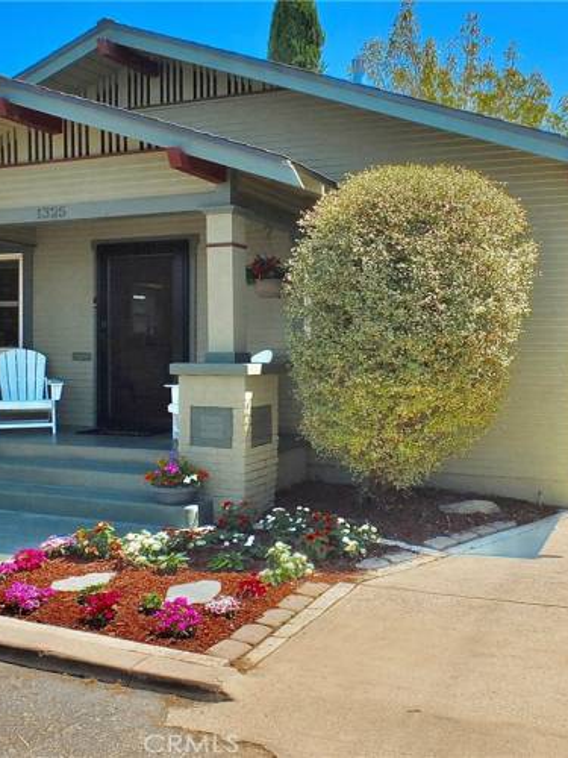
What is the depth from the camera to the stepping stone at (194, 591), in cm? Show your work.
Opposite edges: (166, 591), (221, 591)
True size across the view ≈ 34.0 cm
Apparent size = 221 - 166 = 55 px
Focal length ≈ 750 px
Distance = focal length * true size / apparent size = 750 * 34.0 / 55 = 463.6 cm
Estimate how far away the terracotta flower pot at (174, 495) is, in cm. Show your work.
Opposite edges: (151, 491), (198, 490)
True size across the view ≈ 39.8 cm
Apparent size = sqrt((198 - 151)^2 + (491 - 490)^2) = 47 px
Distance = focal length * true size / apparent size = 750 * 39.8 / 47 = 635.1 cm
